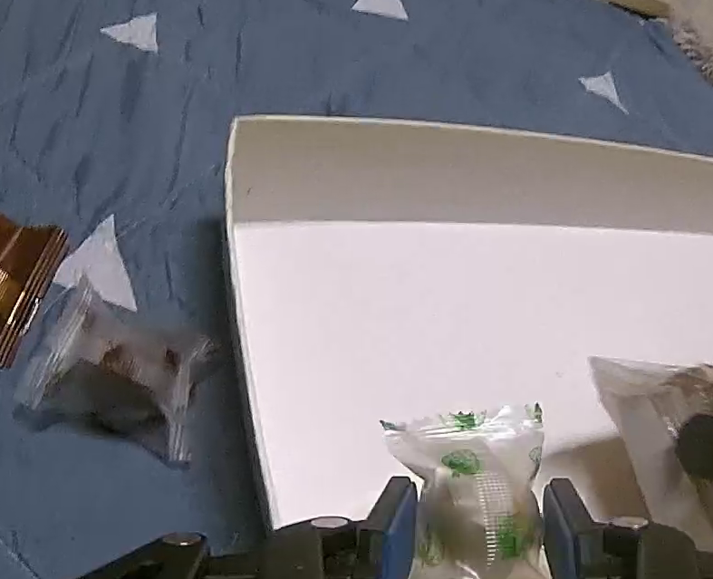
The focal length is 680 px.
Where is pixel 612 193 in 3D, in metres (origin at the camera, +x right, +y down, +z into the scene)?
(0.124, -0.048, 0.312)

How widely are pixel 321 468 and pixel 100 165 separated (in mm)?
155

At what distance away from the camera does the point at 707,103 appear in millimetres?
446

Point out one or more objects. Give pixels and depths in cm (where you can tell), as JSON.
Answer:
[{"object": "white box", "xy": [485, 156], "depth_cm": 27.9}, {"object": "green-printed clear candy packet", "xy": [475, 528]}]

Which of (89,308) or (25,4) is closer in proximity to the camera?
(89,308)

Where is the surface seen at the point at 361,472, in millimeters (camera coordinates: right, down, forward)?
(1, 59, 214)

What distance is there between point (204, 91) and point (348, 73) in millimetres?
82

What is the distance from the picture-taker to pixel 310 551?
93 millimetres

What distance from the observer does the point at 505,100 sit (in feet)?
1.23

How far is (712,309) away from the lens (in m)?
0.31

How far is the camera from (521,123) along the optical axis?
0.36 metres

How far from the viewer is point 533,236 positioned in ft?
1.01

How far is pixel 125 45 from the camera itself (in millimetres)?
318

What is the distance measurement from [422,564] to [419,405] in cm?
10.6

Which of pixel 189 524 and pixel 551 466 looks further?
pixel 551 466

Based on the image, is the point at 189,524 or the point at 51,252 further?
the point at 51,252

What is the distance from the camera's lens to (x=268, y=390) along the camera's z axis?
0.747 feet

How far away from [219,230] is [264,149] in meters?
0.04
